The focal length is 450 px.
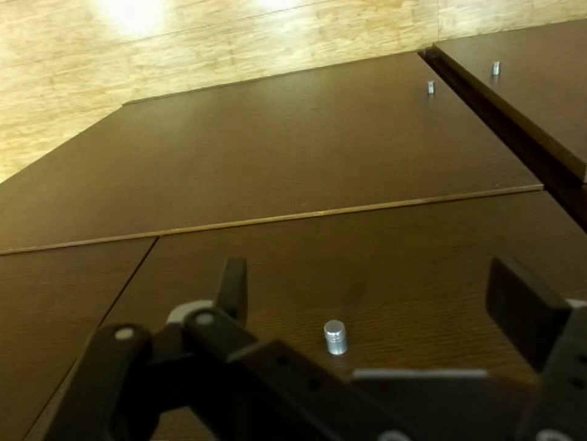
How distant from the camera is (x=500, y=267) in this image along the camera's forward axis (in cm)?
15.5

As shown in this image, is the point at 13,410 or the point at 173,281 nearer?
the point at 13,410

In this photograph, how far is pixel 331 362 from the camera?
0.253 meters

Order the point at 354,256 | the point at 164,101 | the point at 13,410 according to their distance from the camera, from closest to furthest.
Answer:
1. the point at 13,410
2. the point at 354,256
3. the point at 164,101

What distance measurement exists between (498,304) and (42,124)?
1.313m

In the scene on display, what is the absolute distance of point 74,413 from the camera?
8.3 centimetres

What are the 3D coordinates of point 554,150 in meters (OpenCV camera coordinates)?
(0.243, -0.065, 0.424)

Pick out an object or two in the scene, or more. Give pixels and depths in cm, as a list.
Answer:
- small silvery knob [336,339]: 25.2 cm
- pale wood floor [43,68]: 112.0 cm

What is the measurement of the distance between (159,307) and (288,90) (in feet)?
2.168

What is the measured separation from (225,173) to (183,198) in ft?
0.228

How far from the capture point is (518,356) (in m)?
0.233

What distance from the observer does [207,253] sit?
1.270ft

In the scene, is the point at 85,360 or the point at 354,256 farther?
the point at 354,256

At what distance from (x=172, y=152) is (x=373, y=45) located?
1.941ft

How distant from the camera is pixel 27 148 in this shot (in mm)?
1237

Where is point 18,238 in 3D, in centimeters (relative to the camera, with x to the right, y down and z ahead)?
(-30.8, 2.0, 49.5)

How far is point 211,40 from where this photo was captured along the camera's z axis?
1051 mm

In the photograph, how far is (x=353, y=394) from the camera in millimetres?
80
